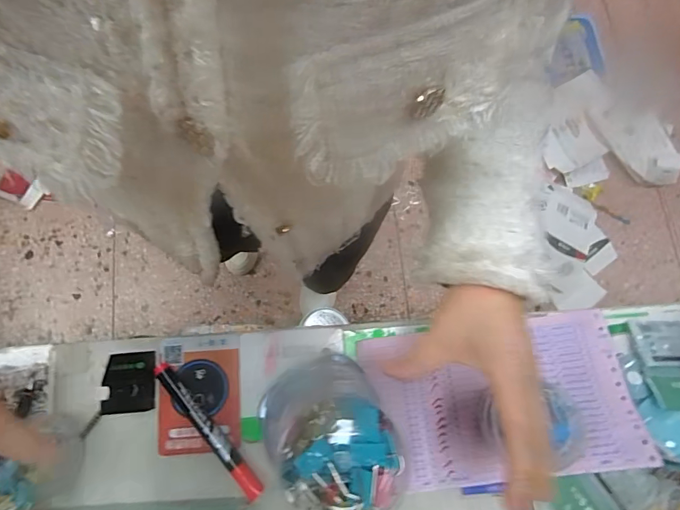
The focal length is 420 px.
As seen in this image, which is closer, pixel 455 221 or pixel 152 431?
pixel 455 221

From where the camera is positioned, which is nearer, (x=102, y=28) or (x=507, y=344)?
(x=102, y=28)

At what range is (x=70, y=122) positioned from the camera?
16.5 cm

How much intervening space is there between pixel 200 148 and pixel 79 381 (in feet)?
1.025

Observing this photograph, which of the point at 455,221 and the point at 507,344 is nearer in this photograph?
the point at 507,344

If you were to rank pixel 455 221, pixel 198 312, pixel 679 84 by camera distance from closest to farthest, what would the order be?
pixel 455 221
pixel 198 312
pixel 679 84

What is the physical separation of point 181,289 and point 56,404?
95.1cm

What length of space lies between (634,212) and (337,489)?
5.291ft

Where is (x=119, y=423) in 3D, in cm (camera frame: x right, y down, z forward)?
(-20.1, 15.4, 38.3)

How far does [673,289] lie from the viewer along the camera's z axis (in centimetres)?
142.1

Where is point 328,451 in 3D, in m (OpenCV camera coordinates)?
(-0.006, 0.106, 0.229)

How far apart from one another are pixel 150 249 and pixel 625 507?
1303 millimetres

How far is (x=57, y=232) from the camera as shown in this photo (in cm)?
131.3

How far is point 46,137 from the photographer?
0.172m

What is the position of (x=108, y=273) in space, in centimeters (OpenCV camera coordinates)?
(-72.6, 5.9, 130.9)

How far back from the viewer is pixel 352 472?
0.740ft

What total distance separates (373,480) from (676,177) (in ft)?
5.581

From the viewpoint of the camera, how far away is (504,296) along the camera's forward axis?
28.4 cm

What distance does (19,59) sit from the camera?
15.1 cm

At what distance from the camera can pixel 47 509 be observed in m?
0.361

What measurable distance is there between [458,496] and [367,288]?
97.9 centimetres

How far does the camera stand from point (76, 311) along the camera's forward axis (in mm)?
1275

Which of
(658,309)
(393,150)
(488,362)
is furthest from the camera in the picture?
(658,309)
